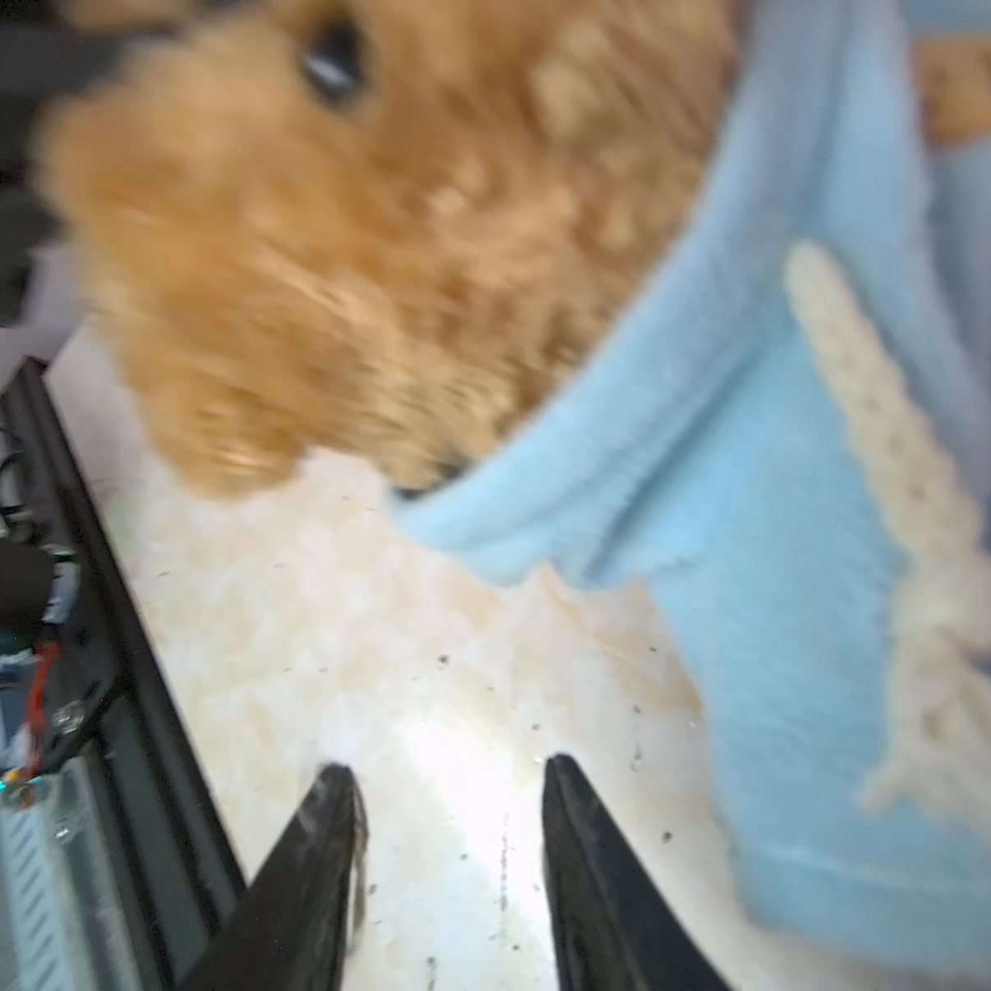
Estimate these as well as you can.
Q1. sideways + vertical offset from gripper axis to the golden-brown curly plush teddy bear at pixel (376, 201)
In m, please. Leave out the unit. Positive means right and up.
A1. -0.008, 0.084

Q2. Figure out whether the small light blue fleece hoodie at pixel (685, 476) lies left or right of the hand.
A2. right

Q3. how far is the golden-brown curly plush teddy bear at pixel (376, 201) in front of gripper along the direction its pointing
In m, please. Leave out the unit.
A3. 0.019

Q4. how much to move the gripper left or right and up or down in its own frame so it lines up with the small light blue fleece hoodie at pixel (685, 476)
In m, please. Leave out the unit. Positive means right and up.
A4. 0.038, 0.048

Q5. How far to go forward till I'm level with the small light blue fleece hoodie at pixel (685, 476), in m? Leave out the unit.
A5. 0.014

